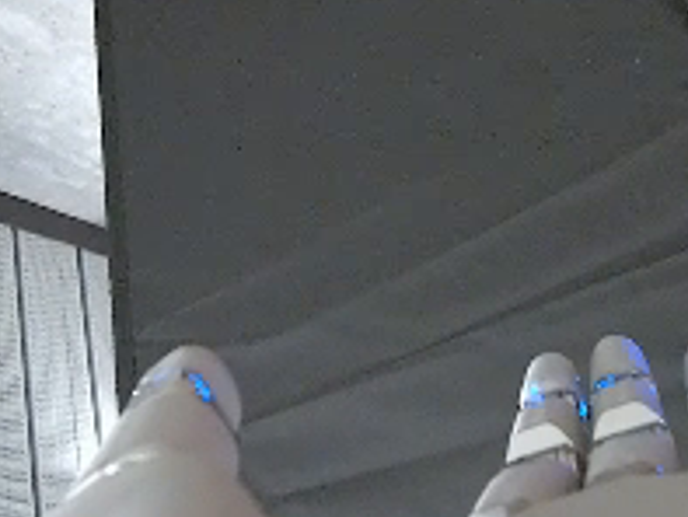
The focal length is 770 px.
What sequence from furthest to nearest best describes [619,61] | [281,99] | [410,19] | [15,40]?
[15,40], [281,99], [410,19], [619,61]

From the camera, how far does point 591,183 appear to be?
2.351ft

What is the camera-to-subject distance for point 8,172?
6.073 feet

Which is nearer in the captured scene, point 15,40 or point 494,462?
point 494,462

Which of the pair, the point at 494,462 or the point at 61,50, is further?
the point at 61,50

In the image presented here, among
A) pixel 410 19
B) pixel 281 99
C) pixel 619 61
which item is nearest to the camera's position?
pixel 619 61

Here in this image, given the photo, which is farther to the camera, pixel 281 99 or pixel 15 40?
pixel 15 40

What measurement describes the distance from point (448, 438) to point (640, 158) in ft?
1.01

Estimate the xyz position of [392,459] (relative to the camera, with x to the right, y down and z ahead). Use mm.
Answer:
(54, 191, 789)

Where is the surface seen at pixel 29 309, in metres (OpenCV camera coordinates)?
(-0.716, 0.111, 1.874)

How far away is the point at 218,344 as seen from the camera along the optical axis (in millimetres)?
949

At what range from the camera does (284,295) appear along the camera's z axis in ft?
2.98

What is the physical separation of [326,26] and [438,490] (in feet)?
1.74

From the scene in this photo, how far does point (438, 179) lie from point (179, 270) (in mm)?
372

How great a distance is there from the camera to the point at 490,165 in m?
0.79

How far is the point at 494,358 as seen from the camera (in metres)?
0.75

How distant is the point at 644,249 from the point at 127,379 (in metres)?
0.67

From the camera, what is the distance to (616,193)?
702 millimetres

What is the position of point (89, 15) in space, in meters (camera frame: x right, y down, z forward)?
(-0.447, -0.398, 1.451)

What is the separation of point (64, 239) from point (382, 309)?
1420mm

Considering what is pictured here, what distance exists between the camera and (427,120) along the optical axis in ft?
2.77

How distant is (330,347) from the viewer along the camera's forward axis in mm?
859

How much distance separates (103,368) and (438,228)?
141.8 cm
